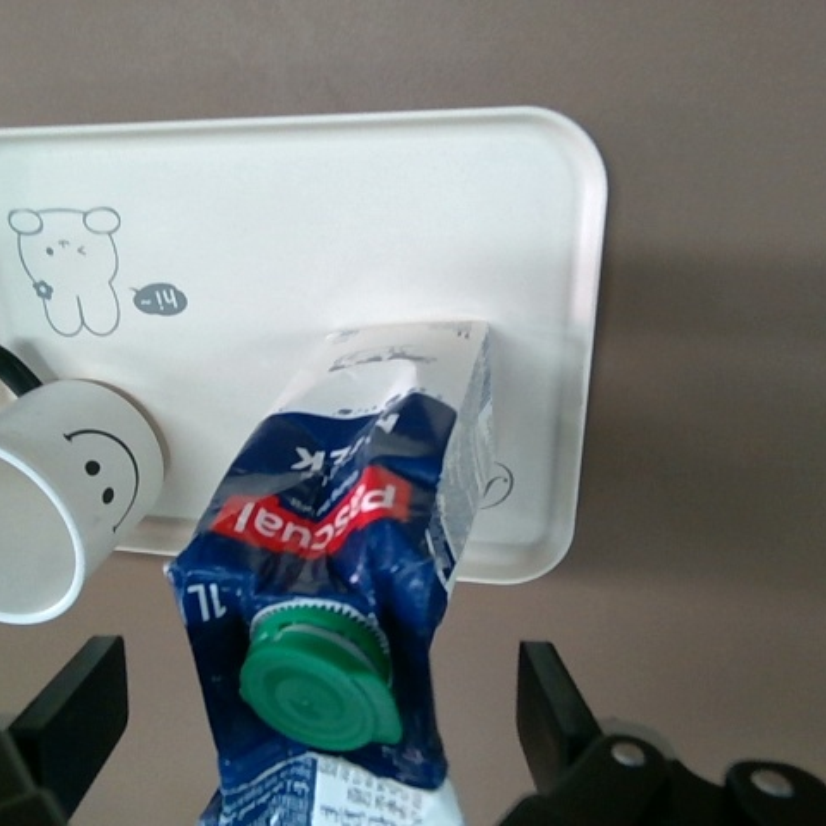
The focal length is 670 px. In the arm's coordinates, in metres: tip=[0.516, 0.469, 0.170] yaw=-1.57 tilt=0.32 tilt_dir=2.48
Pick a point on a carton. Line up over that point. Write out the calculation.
Carton: at (334, 517)
Spot straight below the gripper: (328, 658)
Gap right in the picture ≈ 0.001 m
Gap up in the picture ≈ 0.036 m
Picture right, in the arm's axes = (cos(yaw), sin(yaw)) = (cos(-1.57), sin(-1.57)) = (0.001, -1.000)
Picture up, in the arm's axes = (-sin(yaw), cos(yaw)) = (1.000, 0.001)
Move = gap right * picture right + gap up * picture up = 0.001 * (0.001, -1.000) + 0.036 * (1.000, 0.001) = (0.036, -0.001) m
Goal = tip + move = (0.516, 0.469) + (0.036, -0.001) = (0.552, 0.468) m
Distance to move = sqrt(0.036^2 + (-0.001)^2) = 0.036 m
Already lined up (within 0.02 m)? 0.036 >= 0.02, so no
